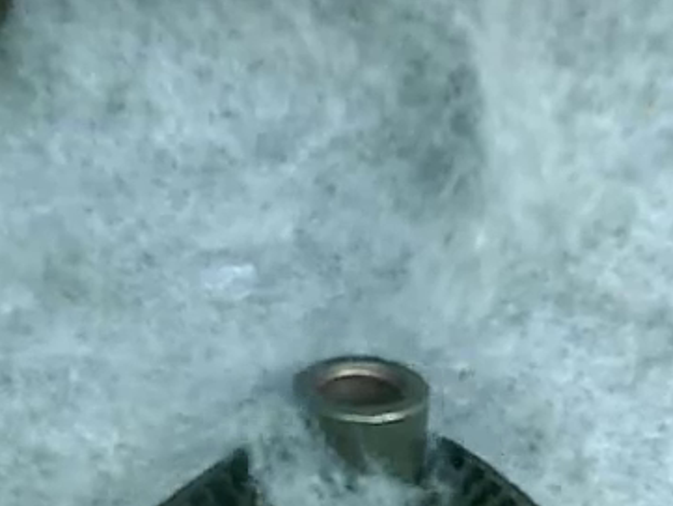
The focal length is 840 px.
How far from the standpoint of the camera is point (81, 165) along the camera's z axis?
0.107m

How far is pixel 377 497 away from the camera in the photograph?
0.348 feet

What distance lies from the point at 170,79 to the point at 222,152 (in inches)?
0.41

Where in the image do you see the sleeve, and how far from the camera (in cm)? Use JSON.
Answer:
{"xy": [364, 400], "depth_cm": 10.6}

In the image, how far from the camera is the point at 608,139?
0.327 feet

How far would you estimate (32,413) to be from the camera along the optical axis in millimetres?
120

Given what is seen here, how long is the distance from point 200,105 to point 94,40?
14mm

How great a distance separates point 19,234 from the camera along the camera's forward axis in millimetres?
111

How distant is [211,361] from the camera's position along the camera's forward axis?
114 mm

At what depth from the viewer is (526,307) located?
4.19 inches

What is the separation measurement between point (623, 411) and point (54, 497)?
8.3 centimetres

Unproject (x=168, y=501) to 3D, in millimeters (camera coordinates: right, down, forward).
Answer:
(-21, 32, 107)

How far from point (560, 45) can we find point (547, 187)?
1.6 centimetres

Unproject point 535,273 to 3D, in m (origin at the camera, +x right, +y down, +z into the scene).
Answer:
(0.025, 0.003, 0.105)

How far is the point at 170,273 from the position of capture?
0.110 metres
